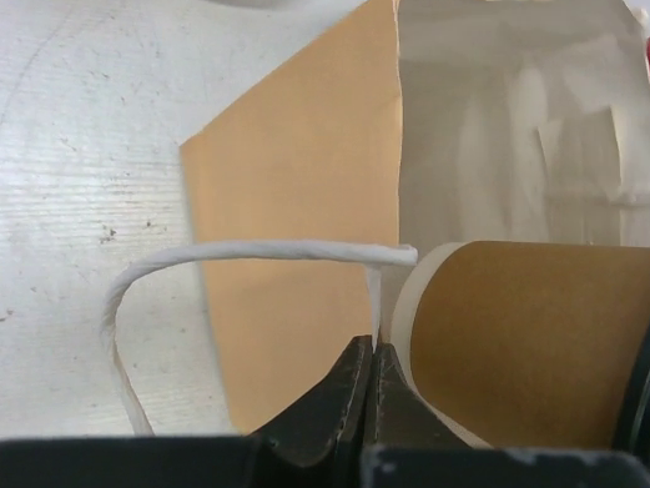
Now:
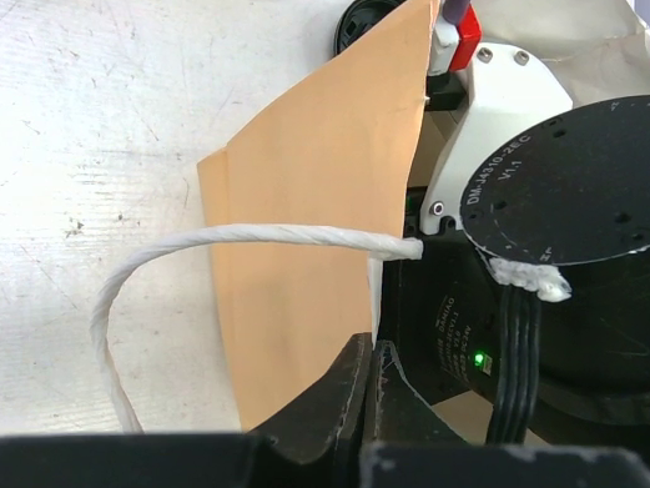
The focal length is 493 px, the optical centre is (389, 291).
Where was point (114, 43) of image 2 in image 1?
[140, 62]
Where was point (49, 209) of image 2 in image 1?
[85, 218]
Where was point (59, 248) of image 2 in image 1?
[94, 254]
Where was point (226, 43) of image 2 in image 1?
[244, 55]
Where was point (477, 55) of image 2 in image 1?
moved
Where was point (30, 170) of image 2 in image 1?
[68, 183]
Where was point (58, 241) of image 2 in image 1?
[93, 247]
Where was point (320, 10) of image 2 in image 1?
[335, 17]
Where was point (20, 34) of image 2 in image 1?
[58, 61]
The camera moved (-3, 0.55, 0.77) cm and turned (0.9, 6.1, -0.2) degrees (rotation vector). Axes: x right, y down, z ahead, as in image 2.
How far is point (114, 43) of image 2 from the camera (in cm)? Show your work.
In image 1: (140, 62)
Lens distortion: small
With the camera's turn undone = (140, 62) rotated by (-0.9, -6.1, 0.2) degrees = (73, 56)
Shift in x = 73 − 114 = -41 px
Pixels from centre = 73 − 389 = -316 px
Depth = (focal length × move right − pixels from centre × move ahead) / shift = (493 × (-3) − (-316) × 0.77) / (-41) = (-1479 − (-243.32)) / (-41) = -1235.68 / (-41) = 30.1 cm
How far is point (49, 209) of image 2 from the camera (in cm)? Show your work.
In image 1: (85, 218)
Lens distortion: small
With the camera's turn undone = (85, 218) rotated by (-0.9, -6.1, 0.2) degrees = (8, 219)
Shift in x = 8 − 49 = -41 px
Pixels from centre = 8 − 389 = -381 px
Depth = (focal length × move right − pixels from centre × move ahead) / shift = (493 × (-3) − (-381) × 0.77) / (-41) = (-1479 − (-293.37)) / (-41) = -1185.63 / (-41) = 28.9 cm
